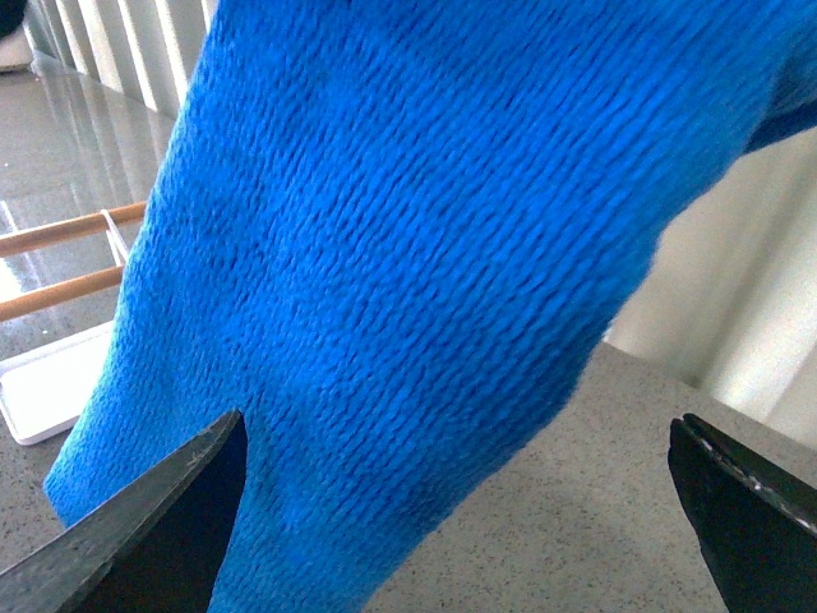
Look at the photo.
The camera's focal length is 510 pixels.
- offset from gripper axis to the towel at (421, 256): left: 0.2 inches; up: 1.4 inches
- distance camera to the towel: 3.3 inches
